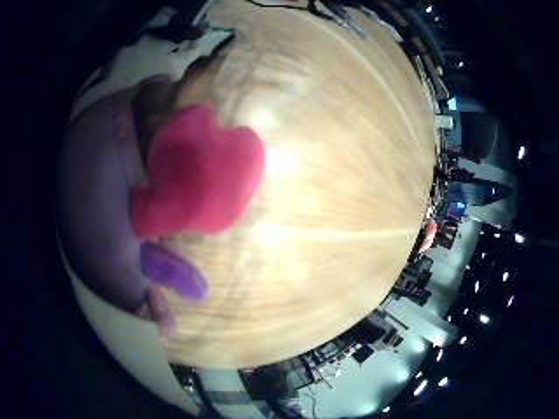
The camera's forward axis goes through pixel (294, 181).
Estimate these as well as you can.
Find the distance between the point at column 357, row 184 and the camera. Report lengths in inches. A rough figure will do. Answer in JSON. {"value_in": 4}
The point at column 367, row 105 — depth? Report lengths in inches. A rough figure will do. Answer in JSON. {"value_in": 3}
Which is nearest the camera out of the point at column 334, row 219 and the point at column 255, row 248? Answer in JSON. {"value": "point at column 255, row 248"}
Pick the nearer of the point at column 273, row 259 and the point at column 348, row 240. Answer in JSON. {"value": "point at column 273, row 259"}
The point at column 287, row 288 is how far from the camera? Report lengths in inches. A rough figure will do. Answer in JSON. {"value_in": 3}
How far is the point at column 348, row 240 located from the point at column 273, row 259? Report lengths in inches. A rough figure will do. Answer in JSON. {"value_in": 3}
